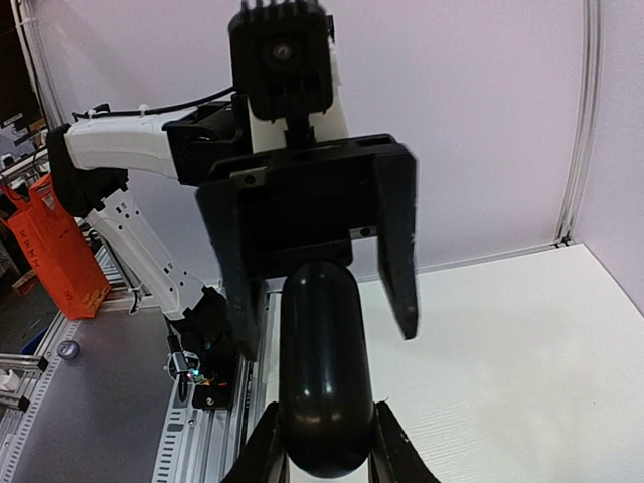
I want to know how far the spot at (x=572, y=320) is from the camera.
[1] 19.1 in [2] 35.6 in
[1]
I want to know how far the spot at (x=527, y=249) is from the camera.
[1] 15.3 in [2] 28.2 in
[2]
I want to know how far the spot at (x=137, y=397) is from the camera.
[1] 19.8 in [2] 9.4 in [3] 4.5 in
[1]
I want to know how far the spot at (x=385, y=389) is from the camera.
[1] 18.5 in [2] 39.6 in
[1]
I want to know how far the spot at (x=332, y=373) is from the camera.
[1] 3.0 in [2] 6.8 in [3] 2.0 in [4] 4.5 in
[1]
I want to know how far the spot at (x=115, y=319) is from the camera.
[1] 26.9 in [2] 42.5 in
[1]
